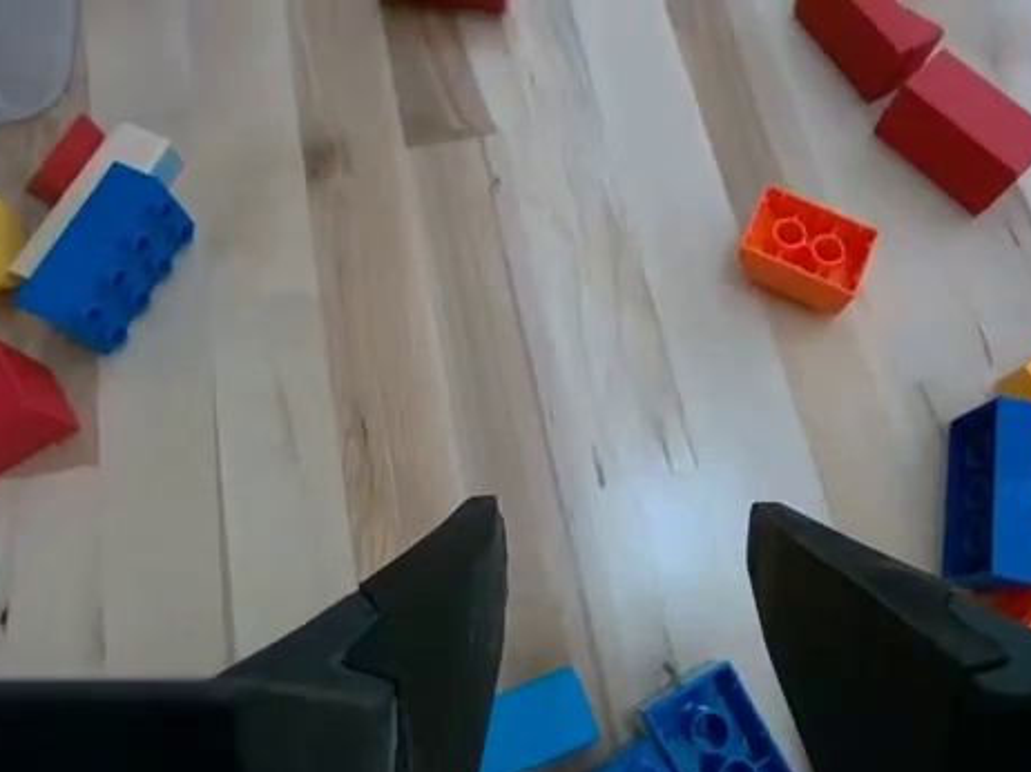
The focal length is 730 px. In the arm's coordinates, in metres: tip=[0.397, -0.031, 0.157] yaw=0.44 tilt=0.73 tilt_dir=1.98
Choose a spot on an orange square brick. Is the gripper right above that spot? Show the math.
Orange square brick: pixel (804, 246)
Going straight down, the gripper lands at: (584, 618)
Offset right in the picture ≈ 0.087 m
Offset up in the picture ≈ 0.139 m
Picture right, in the arm's axes = (cos(yaw), sin(yaw)) = (cos(0.44), sin(0.44)) = (0.905, 0.426)
Picture up, in the arm's axes = (-sin(yaw), cos(yaw)) = (-0.426, 0.905)
Move = offset right × picture right + offset up × picture up = 0.087 × (0.905, 0.426) + 0.139 × (-0.426, 0.905) = (0.020, 0.163) m
Target = tip + move = (0.397, -0.031) + (0.020, 0.163) = (0.417, 0.132) m
Distance to move = √(0.020² + 0.163²) = 0.164 m
Lined up (within 0.02 m)? 0.164 ≥ 0.02, so no
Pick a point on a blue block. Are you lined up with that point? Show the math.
Blue block: pixel (1003, 491)
Going straight down, the gripper lands at: (584, 618)
Offset right in the picture ≈ 0.142 m
Offset up in the picture ≈ 0.039 m
Picture right, in the arm's axes = (cos(yaw), sin(yaw)) = (cos(0.44), sin(0.44)) = (0.905, 0.426)
Picture up, in the arm's axes = (-sin(yaw), cos(yaw)) = (-0.426, 0.905)
Move = offset right × picture right + offset up × picture up = 0.142 × (0.905, 0.426) + 0.039 × (-0.426, 0.905) = (0.112, 0.096) m
Target = tip + move = (0.397, -0.031) + (0.112, 0.096) = (0.509, 0.065) m
Distance to move = √(0.112² + 0.096²) = 0.148 m
Lined up (within 0.02 m)? 0.148 ≥ 0.02, so no
